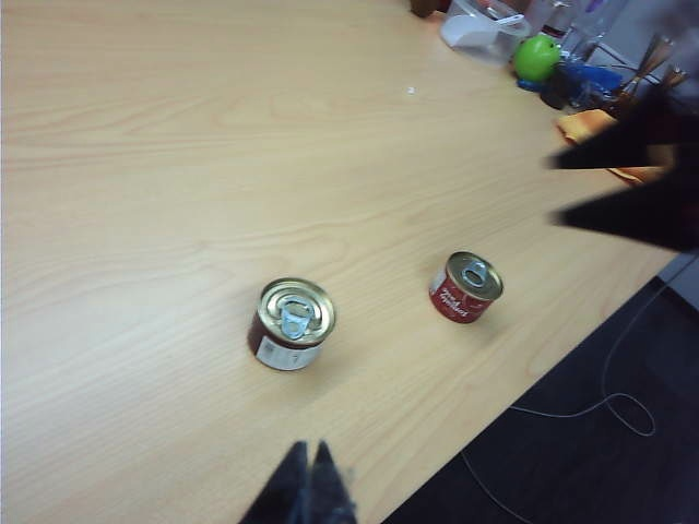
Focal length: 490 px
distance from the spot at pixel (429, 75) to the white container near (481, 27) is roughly 19.9 centimeters
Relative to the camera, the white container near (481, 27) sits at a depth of 92.3 centimeters.
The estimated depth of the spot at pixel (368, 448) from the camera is 33.0 centimeters.
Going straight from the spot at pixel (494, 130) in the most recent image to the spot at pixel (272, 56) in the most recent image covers 34.6 centimeters.
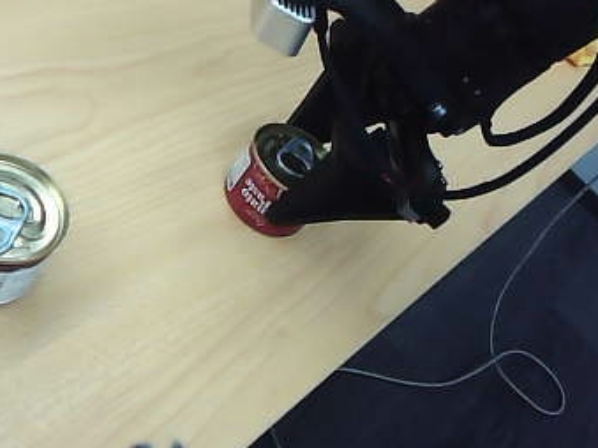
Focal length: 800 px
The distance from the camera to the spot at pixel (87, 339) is 35.1 centimeters.
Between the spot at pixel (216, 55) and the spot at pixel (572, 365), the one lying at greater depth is the spot at pixel (572, 365).
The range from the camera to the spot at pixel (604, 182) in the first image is 77.9 centimeters.
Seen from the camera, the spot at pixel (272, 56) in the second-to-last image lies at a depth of 65.9 centimeters.
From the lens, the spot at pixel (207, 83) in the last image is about 50.8 centimeters away.
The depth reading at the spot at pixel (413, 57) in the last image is 37.0 centimeters.
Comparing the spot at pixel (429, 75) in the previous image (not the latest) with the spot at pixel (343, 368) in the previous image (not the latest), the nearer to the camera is the spot at pixel (343, 368) in the previous image (not the latest).
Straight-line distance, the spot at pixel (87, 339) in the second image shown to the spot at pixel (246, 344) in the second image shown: 8.2 centimeters.
